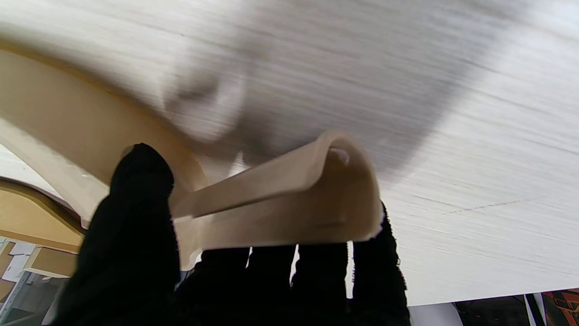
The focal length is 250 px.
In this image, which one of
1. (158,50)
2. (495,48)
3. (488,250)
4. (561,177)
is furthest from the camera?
(488,250)

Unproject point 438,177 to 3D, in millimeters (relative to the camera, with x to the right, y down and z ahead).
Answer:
(93, 5, 144)

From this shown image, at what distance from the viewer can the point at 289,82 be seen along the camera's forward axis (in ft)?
0.352

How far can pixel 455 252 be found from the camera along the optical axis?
0.232 metres

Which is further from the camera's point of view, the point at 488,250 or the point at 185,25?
the point at 488,250

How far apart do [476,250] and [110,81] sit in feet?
0.982

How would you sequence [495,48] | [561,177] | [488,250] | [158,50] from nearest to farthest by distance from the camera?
1. [495,48]
2. [158,50]
3. [561,177]
4. [488,250]

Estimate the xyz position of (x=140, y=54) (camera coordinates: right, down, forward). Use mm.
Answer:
(-61, -50, 108)

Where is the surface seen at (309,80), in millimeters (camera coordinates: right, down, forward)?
(12, -37, 105)

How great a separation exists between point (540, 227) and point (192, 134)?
9.62 inches

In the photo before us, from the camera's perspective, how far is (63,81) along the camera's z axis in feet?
0.351

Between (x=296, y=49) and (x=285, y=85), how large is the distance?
1.8 centimetres

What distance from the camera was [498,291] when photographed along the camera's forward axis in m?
0.311

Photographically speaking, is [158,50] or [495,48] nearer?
[495,48]

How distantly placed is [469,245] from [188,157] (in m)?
0.244

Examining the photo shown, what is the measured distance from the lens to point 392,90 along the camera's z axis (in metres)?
0.102

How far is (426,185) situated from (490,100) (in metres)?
0.066

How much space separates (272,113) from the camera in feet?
0.408

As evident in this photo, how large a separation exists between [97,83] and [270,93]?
0.080 meters

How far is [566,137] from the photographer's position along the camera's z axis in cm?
10.6

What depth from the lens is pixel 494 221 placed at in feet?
0.572

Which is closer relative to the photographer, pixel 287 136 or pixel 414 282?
pixel 287 136

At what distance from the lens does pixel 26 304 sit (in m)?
0.557
